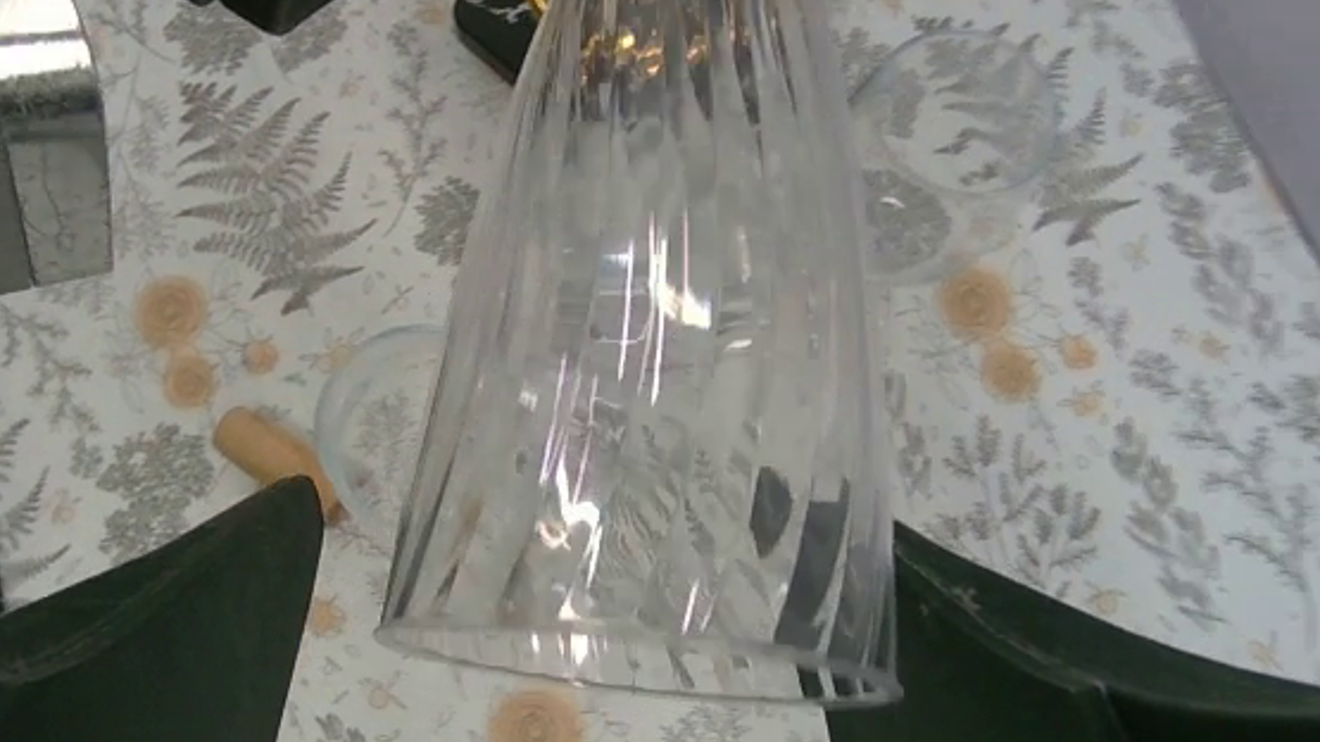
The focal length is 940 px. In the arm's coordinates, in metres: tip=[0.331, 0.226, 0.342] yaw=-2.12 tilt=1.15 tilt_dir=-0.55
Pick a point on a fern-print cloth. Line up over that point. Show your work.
Fern-print cloth: pixel (1102, 393)
Going straight down, the gripper lands at: (559, 599)
Error right in the picture ~ 0.279 m
Error up in the picture ~ 0.102 m
Picture right, in the arm's axes = (cos(yaw), sin(yaw)) = (cos(-2.12), sin(-2.12)) = (-0.522, -0.853)
Picture up, in the arm's axes = (-sin(yaw), cos(yaw)) = (0.853, -0.522)
Move = error right * picture right + error up * picture up = 0.279 * (-0.522, -0.853) + 0.102 * (0.853, -0.522) = (-0.059, -0.291) m
Target = tip + move = (0.331, 0.226) + (-0.059, -0.291) = (0.272, -0.065) m
Length of the move = sqrt((-0.059)**2 + (-0.291)**2) = 0.297 m
Lined up before moving (within 0.02 m)? 0.297 >= 0.02, so no
